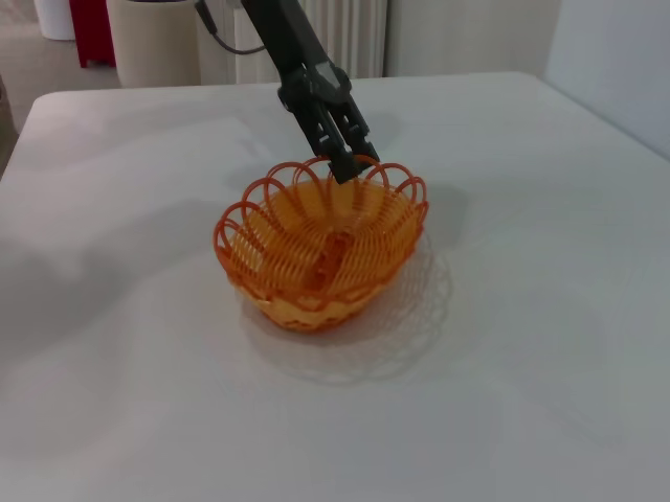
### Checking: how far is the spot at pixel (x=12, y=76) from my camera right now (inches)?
91.6 inches

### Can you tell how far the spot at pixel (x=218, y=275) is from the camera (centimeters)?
41.0 centimeters

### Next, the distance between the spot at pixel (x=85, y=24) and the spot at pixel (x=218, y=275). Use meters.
2.279 meters

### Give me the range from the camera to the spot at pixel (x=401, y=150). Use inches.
23.1 inches

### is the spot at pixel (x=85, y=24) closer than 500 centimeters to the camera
Yes

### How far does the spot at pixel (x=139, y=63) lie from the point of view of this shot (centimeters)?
174.9 centimeters

